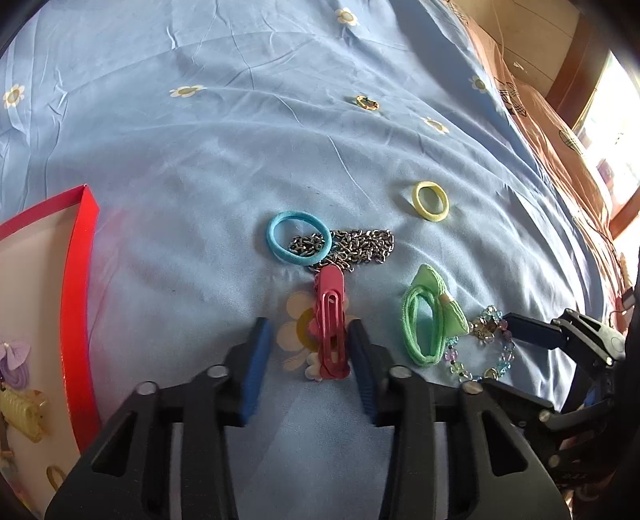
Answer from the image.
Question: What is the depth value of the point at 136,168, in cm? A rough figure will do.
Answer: ~16 cm.

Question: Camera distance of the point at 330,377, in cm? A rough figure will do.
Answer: ~11 cm.

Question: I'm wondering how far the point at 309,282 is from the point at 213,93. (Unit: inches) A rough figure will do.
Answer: ~10 in.

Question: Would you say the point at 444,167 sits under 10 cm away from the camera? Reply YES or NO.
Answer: NO.

